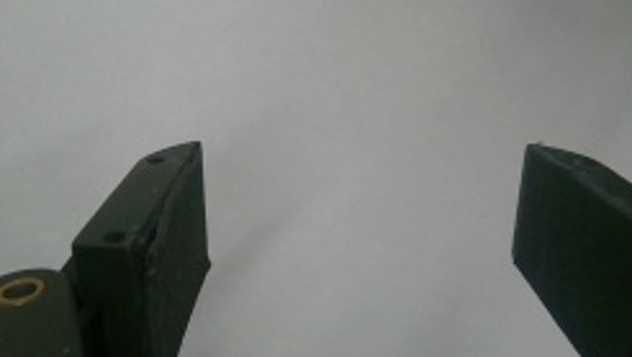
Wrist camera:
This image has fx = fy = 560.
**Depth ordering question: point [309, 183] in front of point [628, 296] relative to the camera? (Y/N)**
N.

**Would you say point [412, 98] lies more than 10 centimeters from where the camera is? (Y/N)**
Y.

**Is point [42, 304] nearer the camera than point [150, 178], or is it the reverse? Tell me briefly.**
Comparing point [42, 304] and point [150, 178], the smaller distance from the camera belongs to point [42, 304].

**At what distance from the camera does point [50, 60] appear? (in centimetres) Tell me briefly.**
The range from the camera to point [50, 60] is 15.8 centimeters.

